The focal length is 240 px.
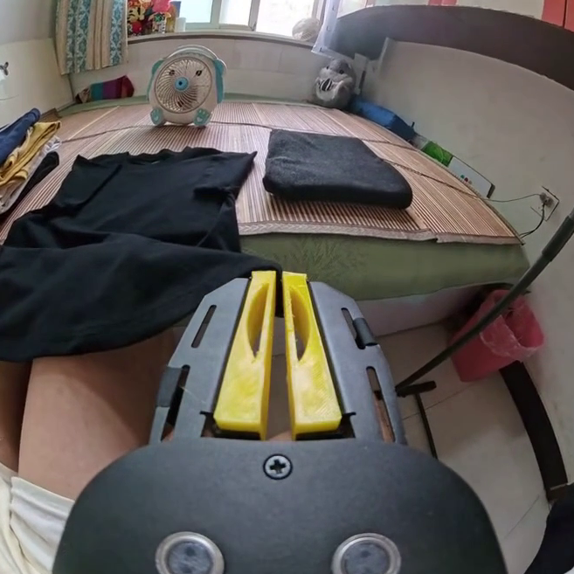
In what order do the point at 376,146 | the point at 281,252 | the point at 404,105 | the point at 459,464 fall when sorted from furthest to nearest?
1. the point at 404,105
2. the point at 376,146
3. the point at 459,464
4. the point at 281,252

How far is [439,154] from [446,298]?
895 mm

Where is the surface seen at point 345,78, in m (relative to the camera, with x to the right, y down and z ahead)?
(0.434, -1.537, 1.386)

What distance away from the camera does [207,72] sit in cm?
68.0

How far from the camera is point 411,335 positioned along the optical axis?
3.260 feet

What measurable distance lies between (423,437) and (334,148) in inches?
39.97

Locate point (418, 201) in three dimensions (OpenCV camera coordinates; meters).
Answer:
(0.373, -0.241, 0.612)

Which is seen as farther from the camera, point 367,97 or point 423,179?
point 367,97

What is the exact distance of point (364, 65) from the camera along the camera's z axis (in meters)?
1.495

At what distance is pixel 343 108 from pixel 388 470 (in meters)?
2.055

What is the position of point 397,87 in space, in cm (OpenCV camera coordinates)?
(79.8, -143.1, 130.9)

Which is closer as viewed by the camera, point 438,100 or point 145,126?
point 145,126

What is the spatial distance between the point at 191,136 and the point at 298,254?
2.127 feet

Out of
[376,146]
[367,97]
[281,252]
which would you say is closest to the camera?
[281,252]

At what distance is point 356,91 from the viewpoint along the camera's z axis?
1537 mm

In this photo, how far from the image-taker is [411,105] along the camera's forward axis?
1240 millimetres

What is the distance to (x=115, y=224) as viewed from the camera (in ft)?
1.254

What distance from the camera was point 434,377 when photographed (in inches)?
34.07

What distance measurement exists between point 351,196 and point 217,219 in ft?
0.958

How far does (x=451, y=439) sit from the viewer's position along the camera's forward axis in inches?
27.52

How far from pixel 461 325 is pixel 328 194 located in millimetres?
1070

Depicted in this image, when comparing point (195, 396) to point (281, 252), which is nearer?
point (195, 396)

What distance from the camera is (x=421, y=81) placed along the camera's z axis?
3.591ft
